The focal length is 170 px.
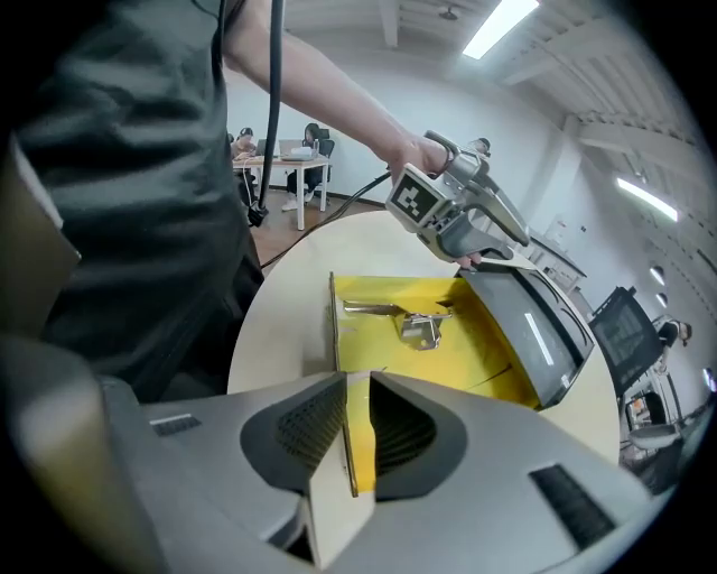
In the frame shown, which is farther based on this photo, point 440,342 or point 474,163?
point 440,342

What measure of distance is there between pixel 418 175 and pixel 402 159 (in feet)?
0.116

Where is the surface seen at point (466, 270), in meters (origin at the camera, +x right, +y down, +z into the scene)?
(0.159, -0.020, 0.222)

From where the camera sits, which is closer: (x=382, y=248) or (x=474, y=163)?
(x=474, y=163)

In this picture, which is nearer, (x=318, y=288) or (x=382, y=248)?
(x=318, y=288)

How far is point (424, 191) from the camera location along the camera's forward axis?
0.155m

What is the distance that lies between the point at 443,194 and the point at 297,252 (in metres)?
0.248

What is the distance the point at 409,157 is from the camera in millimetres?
157

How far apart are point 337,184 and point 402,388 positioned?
3.265 m

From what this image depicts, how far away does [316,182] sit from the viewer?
88.52 inches

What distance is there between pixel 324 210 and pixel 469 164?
8.535 ft

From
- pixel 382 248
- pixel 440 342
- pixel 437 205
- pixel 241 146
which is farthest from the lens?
pixel 241 146

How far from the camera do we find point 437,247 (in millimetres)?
207

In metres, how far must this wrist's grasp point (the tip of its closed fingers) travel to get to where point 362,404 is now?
0.076

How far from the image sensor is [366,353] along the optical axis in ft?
0.597

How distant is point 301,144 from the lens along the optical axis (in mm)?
1560

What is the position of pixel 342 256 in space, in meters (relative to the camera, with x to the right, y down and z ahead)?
(-0.029, -0.053, 0.310)

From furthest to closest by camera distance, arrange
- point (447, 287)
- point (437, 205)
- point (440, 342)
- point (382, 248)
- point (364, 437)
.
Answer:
1. point (382, 248)
2. point (447, 287)
3. point (440, 342)
4. point (437, 205)
5. point (364, 437)

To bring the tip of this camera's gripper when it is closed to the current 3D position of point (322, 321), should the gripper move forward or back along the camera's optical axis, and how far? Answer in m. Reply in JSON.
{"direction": "forward", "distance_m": 0.103}

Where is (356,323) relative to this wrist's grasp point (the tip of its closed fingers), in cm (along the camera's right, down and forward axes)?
(0.6, -0.4, 10.3)

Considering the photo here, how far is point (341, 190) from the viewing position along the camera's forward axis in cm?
280.1

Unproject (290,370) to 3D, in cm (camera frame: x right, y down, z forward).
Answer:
(-7.1, 9.1, 16.1)

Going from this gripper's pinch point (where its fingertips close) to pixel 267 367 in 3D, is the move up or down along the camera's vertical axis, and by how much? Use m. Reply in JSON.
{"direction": "down", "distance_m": 0.036}

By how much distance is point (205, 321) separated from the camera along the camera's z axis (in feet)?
0.427

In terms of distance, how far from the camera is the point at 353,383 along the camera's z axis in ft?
0.520

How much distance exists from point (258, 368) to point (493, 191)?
340mm

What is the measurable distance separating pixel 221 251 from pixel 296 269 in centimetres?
12.9
